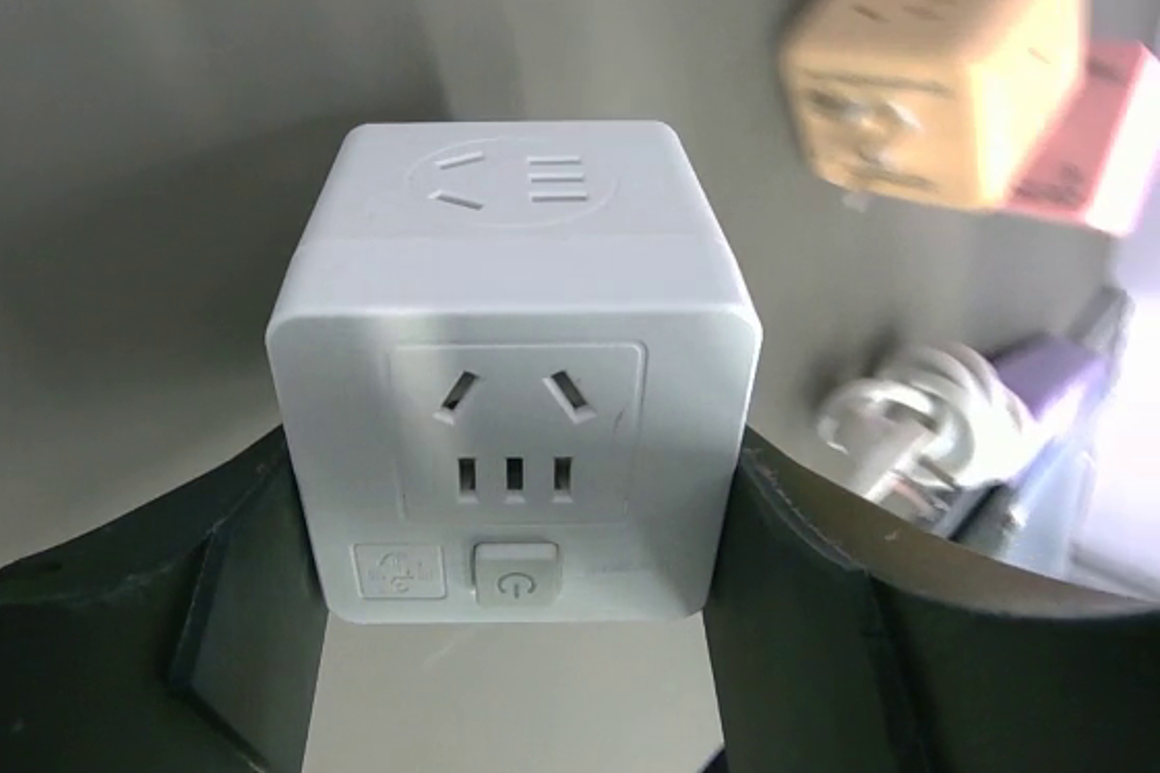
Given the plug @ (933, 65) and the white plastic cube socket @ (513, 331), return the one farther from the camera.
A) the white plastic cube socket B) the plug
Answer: B
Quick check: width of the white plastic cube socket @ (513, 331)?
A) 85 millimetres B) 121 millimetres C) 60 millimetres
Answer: C
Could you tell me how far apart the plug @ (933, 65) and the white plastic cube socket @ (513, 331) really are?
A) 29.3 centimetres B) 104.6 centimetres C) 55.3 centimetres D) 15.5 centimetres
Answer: D
